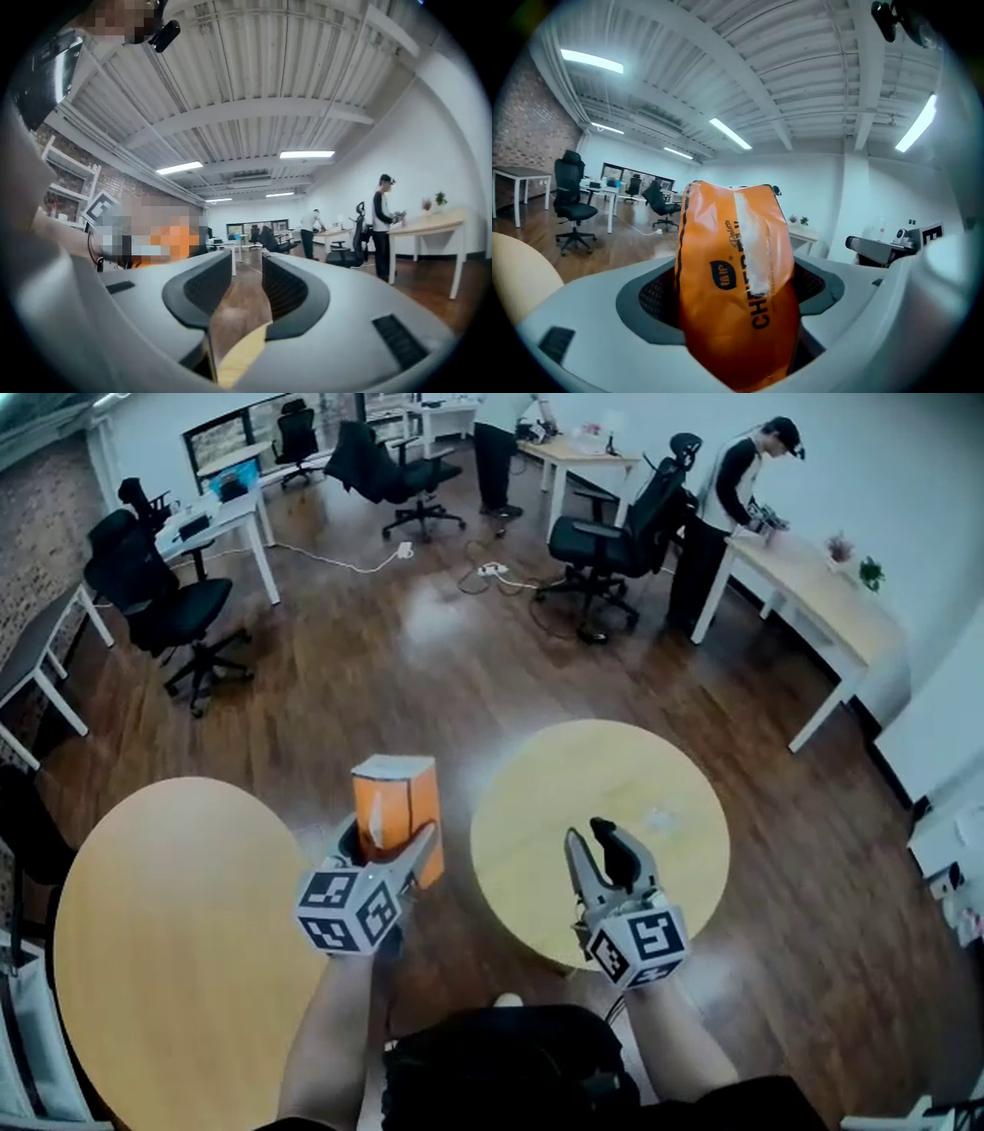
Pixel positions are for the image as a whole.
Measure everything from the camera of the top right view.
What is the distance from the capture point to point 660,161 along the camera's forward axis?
15.458 ft

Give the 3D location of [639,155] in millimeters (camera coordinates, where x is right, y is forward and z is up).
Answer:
(-4193, 4006, 1736)

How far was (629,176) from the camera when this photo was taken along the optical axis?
3.920 m

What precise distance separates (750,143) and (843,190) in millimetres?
2951

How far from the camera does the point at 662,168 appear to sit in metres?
4.859

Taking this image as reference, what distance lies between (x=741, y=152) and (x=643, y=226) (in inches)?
140.15

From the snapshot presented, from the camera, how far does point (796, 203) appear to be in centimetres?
268.3

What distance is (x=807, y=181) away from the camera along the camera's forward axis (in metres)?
2.585

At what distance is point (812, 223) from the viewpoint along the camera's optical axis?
2.391 m

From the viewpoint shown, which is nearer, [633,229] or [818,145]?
[633,229]

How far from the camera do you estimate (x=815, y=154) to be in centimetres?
247.6

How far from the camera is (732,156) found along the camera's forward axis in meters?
4.295

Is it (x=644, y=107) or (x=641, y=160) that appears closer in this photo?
(x=644, y=107)

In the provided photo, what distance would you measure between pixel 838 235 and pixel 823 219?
50.2 centimetres

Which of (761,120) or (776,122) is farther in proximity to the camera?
(761,120)

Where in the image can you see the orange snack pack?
(736, 277)

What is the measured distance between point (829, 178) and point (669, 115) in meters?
4.467

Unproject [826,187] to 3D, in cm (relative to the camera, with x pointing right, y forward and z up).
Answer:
(202.7, 227.6, 20.0)
